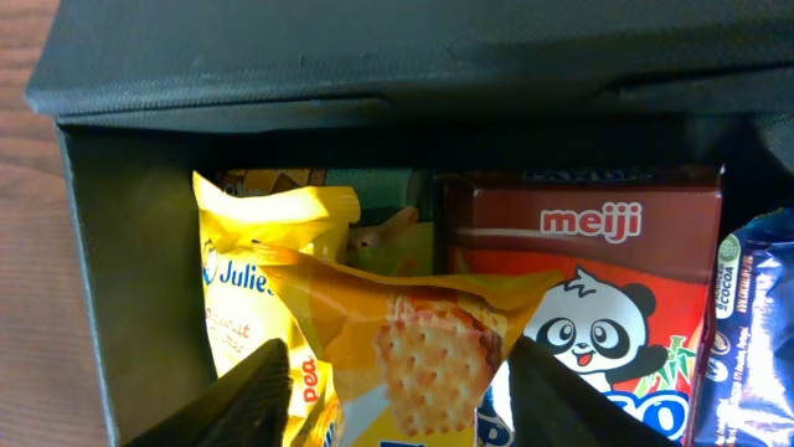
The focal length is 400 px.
Input: How much farther forward along the tool axis is the Hello Panda box at [615, 225] than the fingertips?
Output: 17mm
Input: How far sideways, vertically and forward or back is the yellow cracker packet at [414, 335] from the tool tip?
Output: Right by 5mm / up by 18mm / back by 9mm
Input: Find the gripper displacement, left-right and up-down in the camera view, that aligns it with the Hello Panda box at [615, 225].
Output: Right by 54mm / up by 30mm
